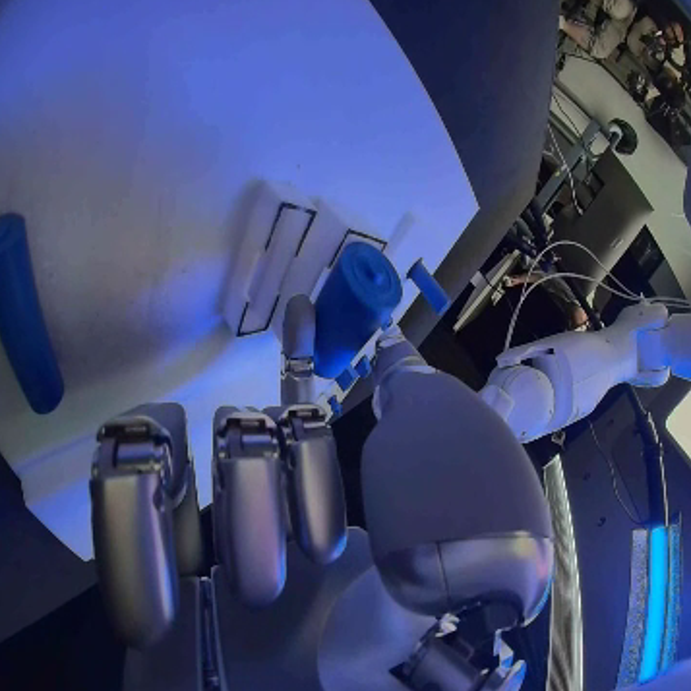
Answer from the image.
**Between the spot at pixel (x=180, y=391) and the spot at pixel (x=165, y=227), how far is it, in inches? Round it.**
About 3 in

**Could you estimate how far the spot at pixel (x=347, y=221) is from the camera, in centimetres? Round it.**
About 11 cm

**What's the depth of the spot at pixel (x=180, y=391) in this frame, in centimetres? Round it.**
About 12 cm

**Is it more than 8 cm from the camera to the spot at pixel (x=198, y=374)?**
Yes

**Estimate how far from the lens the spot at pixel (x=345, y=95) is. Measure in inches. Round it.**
About 3 in

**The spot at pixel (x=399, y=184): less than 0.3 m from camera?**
Yes

